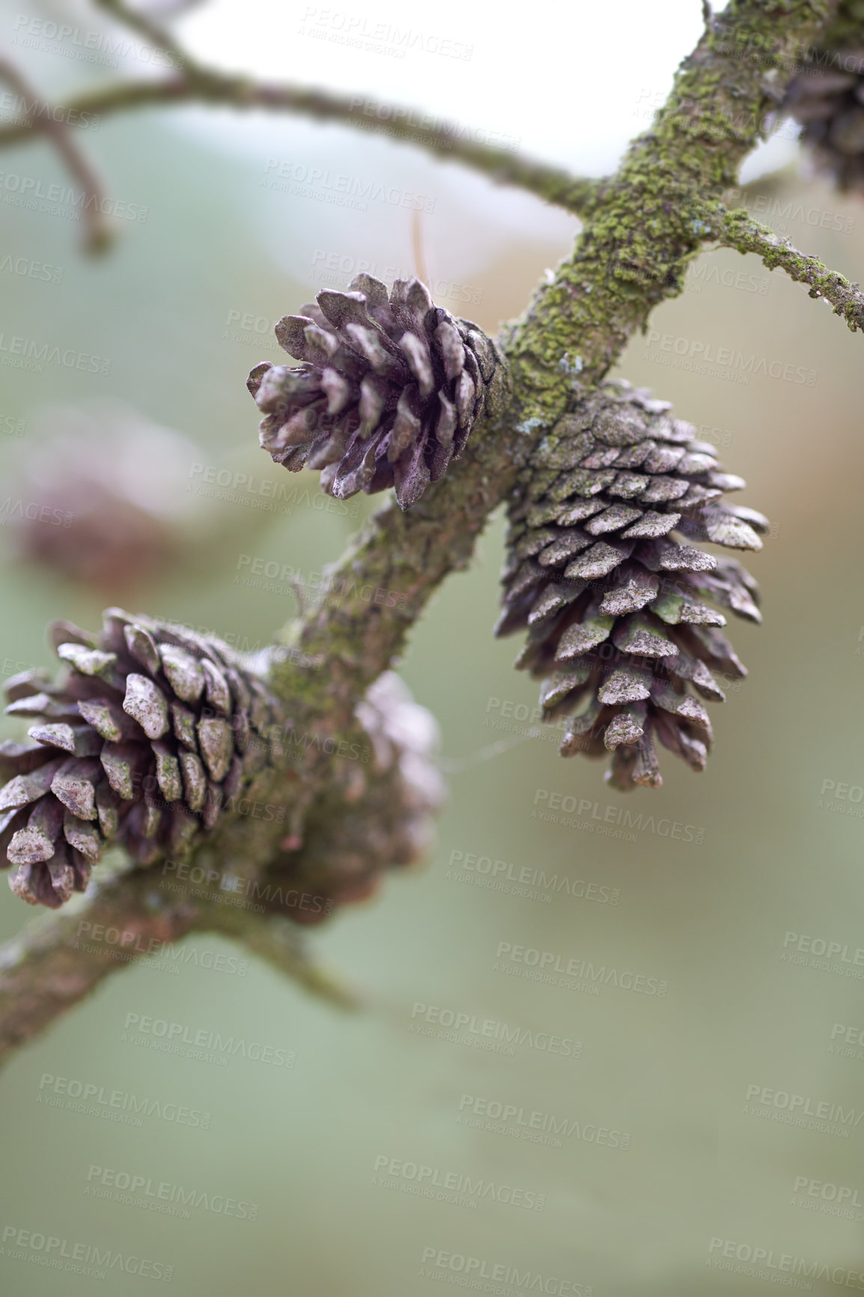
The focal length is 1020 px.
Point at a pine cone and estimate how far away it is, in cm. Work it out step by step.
Pixel: (628, 581)
Edge pixels: (621, 383), (632, 783)
Size in the image = √((632 − 621)² + (783 − 383)²) = 400 px
Physical size ≈ 5.3 cm
Distance from the camera = focal length × physical size ÷ size in the image = 1020 × 5.3 ÷ 400 = 13.5 cm
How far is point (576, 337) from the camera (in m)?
0.141
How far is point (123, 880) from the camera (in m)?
0.160
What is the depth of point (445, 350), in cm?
12.0
